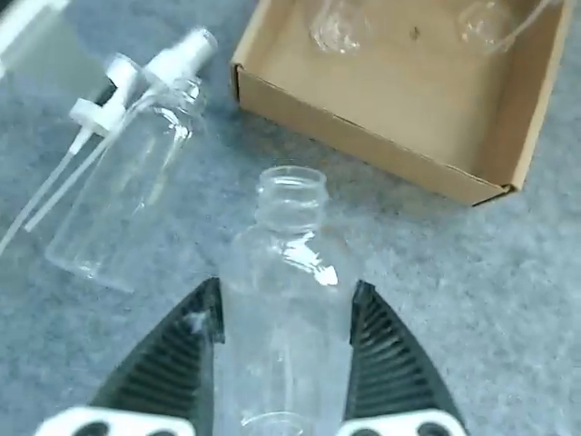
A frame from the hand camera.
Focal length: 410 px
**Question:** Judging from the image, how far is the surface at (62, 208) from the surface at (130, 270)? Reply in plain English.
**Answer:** It comes to 0.049 meters.

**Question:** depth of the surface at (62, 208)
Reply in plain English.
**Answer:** Approximately 0.215 meters.

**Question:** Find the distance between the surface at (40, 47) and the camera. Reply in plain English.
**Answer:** The surface at (40, 47) sits about 0.145 meters away.

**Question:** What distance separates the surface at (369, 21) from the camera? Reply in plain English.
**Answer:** Around 0.257 meters.

